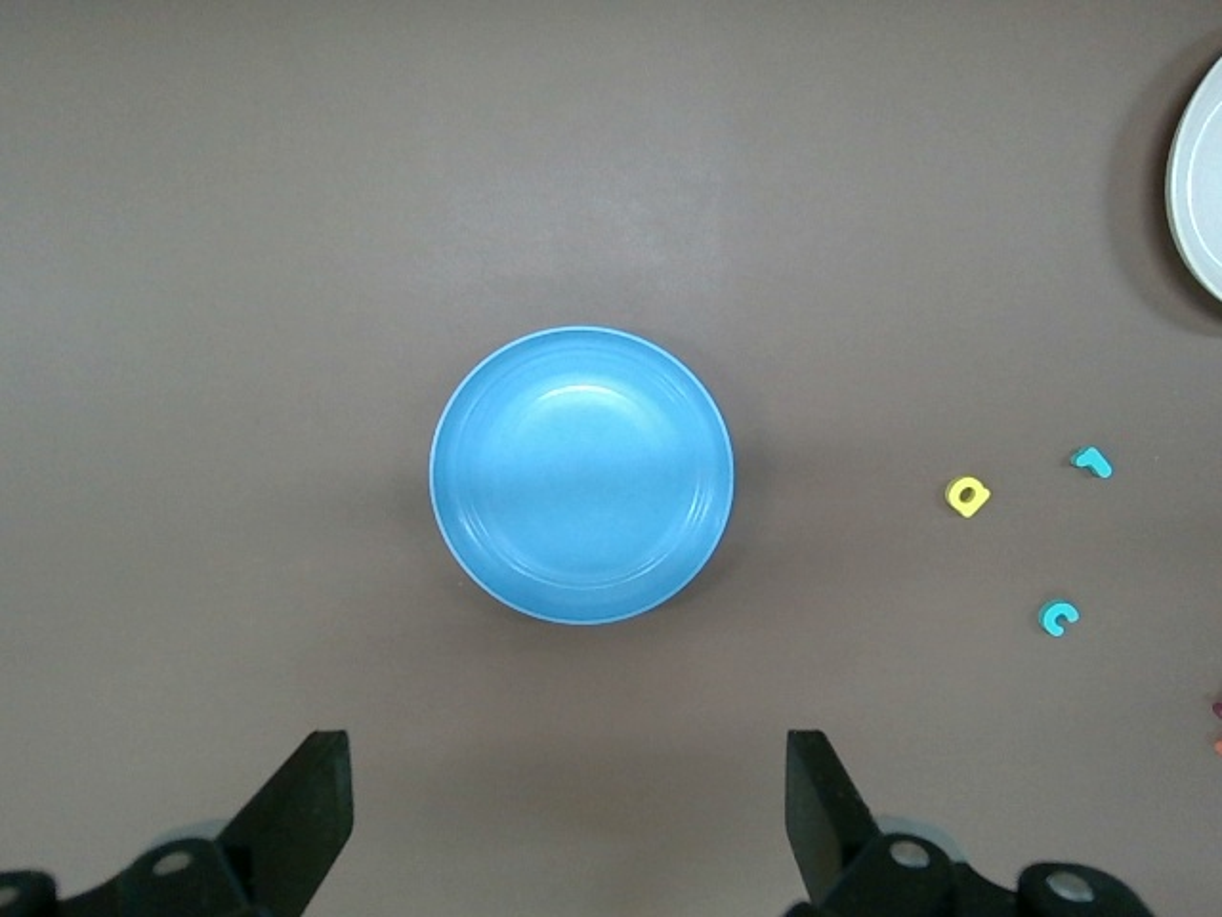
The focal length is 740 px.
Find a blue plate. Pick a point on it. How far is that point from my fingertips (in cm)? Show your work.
Where the fingertips would meet: at (570, 746), depth: about 16.4 cm
Blue plate: at (583, 463), depth: about 49.8 cm
Ahead = object depth - fingertip depth = 49.8 - 16.4 = 33.4 cm
Right of the fingertips: about -1.2 cm
Down from the fingertips: about -6.5 cm
Total distance = sqrt(ahead^2 + right^2 + down^2) = sqrt(33.4^2 + (-1.2)^2 + (-6.5)^2) = 34.0 cm
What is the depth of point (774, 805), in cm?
55.0
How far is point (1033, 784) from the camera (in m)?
0.552
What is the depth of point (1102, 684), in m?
0.540
